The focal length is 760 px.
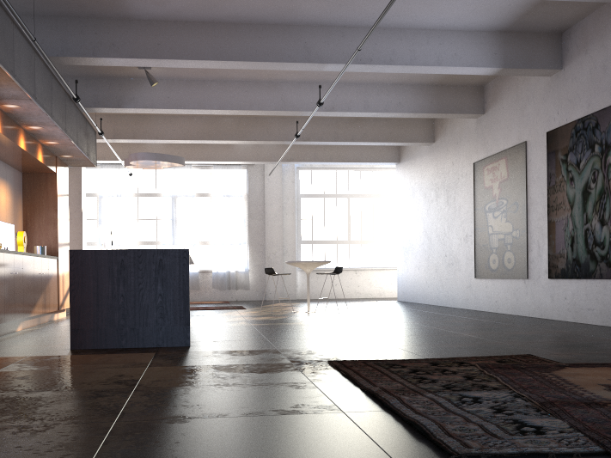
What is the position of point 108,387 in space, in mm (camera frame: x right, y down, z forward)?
(-1221, 987, 4677)

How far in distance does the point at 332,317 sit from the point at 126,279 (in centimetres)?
529

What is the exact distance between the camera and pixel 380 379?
4.72 meters

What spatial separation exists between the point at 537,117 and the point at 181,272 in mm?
6435

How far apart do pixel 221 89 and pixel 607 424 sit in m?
10.6

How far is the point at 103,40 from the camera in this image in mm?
9806

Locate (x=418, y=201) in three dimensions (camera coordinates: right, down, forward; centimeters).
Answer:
(259, -63, 1758)

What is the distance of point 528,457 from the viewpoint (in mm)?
2747

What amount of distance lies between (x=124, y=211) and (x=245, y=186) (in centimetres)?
340

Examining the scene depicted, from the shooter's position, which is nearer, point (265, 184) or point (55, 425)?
point (55, 425)

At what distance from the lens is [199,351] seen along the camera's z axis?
22.5 feet

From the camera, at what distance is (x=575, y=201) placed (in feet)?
33.4

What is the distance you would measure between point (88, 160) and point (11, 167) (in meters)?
1.54

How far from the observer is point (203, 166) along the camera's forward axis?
21.4 metres

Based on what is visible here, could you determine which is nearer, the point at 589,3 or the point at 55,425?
the point at 55,425

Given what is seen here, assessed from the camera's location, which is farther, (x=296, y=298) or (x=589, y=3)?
(x=296, y=298)

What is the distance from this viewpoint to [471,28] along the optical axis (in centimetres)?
1042

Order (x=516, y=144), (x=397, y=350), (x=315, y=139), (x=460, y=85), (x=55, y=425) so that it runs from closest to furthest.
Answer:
(x=55, y=425), (x=397, y=350), (x=516, y=144), (x=460, y=85), (x=315, y=139)

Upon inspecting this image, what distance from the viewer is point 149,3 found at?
9338mm

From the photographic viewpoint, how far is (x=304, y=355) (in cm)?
643

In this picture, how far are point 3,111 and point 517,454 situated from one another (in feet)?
27.1

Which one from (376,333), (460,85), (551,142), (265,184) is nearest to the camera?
(376,333)

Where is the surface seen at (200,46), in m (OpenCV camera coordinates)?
(-1.35, -2.33, 9.97)
